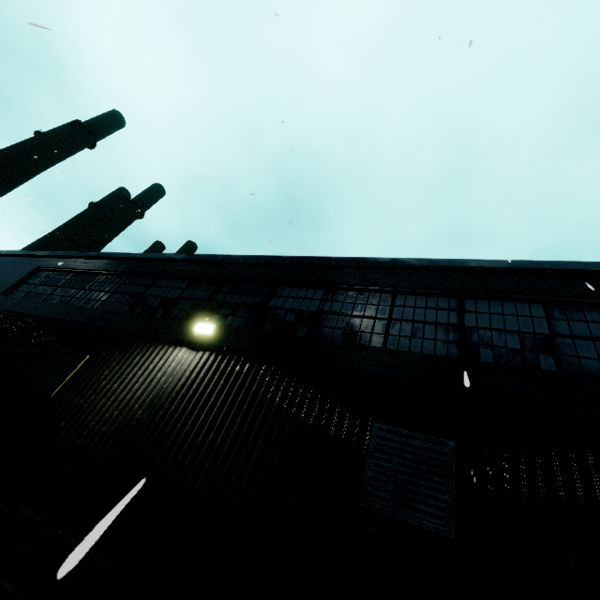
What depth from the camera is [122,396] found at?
5.68 meters

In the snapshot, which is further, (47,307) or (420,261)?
(47,307)

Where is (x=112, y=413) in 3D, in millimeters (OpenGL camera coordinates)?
(-3390, -2065, -5438)

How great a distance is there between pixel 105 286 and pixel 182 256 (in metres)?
2.68

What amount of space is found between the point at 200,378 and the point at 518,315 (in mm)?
5660

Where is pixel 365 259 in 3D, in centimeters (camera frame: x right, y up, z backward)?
(143, 89, -657)

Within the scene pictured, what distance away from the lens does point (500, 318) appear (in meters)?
5.08

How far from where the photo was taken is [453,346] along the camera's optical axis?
4.92 metres

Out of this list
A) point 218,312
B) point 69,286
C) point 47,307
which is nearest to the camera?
point 218,312

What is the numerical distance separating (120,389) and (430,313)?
6063mm

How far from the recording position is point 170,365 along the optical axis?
5945 millimetres

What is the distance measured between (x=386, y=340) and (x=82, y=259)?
35.5 feet

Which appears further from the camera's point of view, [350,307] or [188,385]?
[350,307]

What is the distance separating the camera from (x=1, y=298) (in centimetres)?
988

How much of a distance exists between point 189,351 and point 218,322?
0.93m

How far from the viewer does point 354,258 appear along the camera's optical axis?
6672 mm

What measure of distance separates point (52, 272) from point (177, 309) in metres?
6.85

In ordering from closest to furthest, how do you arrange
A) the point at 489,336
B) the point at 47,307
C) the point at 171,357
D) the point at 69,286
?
the point at 489,336
the point at 171,357
the point at 47,307
the point at 69,286

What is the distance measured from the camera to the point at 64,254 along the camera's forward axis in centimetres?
1091

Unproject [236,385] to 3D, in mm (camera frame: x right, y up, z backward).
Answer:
(-1102, -1493, -5223)

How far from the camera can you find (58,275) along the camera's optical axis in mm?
10445

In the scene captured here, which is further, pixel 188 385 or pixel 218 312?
pixel 218 312

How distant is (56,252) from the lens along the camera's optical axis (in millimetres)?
11156
